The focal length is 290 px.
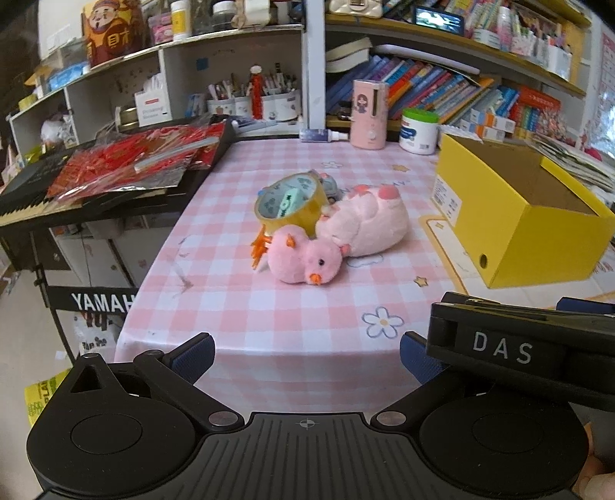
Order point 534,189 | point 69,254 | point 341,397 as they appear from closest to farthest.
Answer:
1. point 341,397
2. point 534,189
3. point 69,254

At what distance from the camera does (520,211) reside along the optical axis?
226mm

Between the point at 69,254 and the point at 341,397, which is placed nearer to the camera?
the point at 341,397

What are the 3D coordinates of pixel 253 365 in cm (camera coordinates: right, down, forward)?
(-5.1, 9.3, 25.3)

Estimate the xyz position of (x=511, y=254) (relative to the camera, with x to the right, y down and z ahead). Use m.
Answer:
(0.222, -0.013, 0.258)

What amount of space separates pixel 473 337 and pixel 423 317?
206 mm

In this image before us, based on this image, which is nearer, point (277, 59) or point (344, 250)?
point (344, 250)

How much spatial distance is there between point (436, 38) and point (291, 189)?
0.624 m

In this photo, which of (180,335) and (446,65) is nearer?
(180,335)

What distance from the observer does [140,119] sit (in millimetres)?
694

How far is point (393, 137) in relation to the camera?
678mm

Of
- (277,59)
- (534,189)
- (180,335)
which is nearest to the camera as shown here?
(180,335)

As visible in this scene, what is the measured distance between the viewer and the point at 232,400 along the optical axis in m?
0.293

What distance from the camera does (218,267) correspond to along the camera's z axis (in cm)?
32.3

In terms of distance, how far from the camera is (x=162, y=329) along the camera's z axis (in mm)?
255

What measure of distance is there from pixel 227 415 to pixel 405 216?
0.292m

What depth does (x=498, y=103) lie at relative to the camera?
2.112ft

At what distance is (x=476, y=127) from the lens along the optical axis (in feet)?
2.160

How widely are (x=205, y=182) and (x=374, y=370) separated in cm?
43.4

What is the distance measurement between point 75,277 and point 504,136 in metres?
1.890

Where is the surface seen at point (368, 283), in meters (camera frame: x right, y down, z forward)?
(0.064, 0.019, 0.304)

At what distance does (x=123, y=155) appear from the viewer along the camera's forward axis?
1.678 ft

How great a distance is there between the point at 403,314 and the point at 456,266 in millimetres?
113
